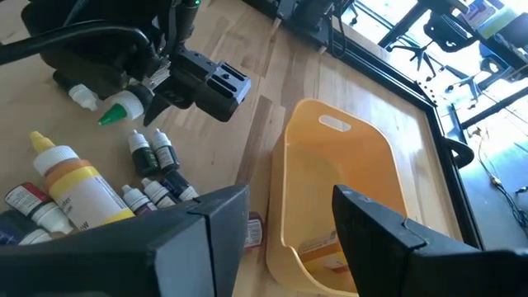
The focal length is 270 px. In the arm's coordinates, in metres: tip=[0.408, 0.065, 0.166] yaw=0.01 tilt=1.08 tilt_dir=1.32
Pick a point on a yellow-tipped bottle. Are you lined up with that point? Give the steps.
Yellow-tipped bottle: at (81, 192)
Spot straight below the gripper: (196, 280)
Gap right in the image ≈ -0.104 m
Gap up in the image ≈ 0.044 m
Image right, in the arm's axes = (cos(yaw), sin(yaw)) = (cos(0.01), sin(0.01)) = (1.000, 0.010)
Image up, in the arm's axes = (-sin(yaw), cos(yaw)) = (-0.010, 1.000)
Move = gap right * image right + gap up * image up = -0.104 * (1.000, 0.010) + 0.044 * (-0.010, 1.000) = (-0.104, 0.043) m
Goal = tip + move = (0.408, 0.065) + (-0.104, 0.043) = (0.304, 0.108) m
Length of the move = sqrt((-0.104)^2 + 0.043^2) = 0.113 m
Lined up (within 0.02 m)? 0.113 >= 0.02, so no
